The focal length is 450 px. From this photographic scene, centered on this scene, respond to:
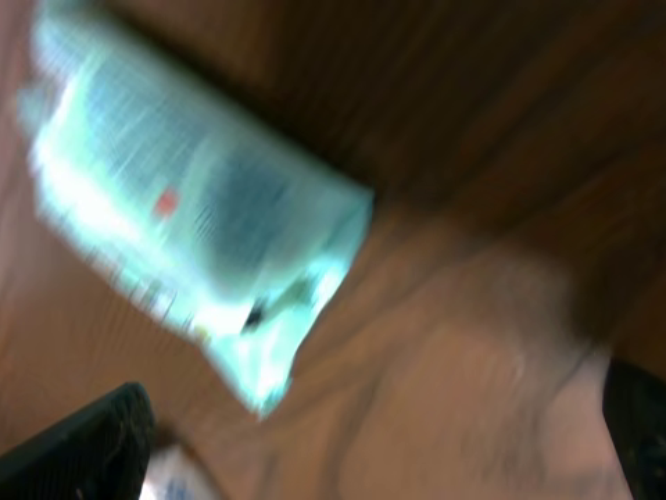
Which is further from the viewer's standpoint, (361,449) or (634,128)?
(361,449)

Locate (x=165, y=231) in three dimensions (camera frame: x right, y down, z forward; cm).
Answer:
(-4.4, -0.5, 12.3)

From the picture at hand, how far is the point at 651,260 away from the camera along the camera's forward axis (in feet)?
0.25

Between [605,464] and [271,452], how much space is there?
12.4 cm

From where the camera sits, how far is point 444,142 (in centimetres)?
9.2

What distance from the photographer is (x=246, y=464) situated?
196mm

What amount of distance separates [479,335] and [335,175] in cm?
5.2

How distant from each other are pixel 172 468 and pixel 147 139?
7.25 inches

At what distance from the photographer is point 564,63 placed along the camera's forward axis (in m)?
0.07

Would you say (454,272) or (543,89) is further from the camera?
(454,272)

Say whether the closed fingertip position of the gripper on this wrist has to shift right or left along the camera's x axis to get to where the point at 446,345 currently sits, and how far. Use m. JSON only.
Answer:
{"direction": "right", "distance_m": 0.021}

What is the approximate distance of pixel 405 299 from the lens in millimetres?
113

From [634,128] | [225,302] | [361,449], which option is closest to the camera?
[634,128]

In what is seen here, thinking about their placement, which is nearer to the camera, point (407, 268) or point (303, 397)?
point (407, 268)

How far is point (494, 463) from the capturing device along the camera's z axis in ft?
0.37

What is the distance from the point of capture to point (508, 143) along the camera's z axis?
8.4 centimetres

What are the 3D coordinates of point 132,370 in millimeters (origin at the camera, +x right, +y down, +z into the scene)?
(-100, 60, 233)

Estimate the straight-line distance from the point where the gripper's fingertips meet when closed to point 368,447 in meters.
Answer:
0.06

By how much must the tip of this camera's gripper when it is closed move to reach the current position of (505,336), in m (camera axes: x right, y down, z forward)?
(0.032, -0.015, 0.005)

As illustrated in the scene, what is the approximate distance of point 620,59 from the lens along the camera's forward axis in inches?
2.71

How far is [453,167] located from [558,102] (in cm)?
2.4

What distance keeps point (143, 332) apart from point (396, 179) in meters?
0.16

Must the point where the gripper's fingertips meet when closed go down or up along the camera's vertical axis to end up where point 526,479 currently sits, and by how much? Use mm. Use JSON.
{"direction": "down", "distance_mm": 24}

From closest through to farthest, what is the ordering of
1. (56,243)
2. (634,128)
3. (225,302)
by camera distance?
1. (634,128)
2. (225,302)
3. (56,243)

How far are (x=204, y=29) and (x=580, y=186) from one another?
0.333 feet

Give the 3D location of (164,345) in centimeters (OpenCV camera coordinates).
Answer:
(-7.3, 4.1, 20.2)

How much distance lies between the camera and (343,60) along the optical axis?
10.0cm
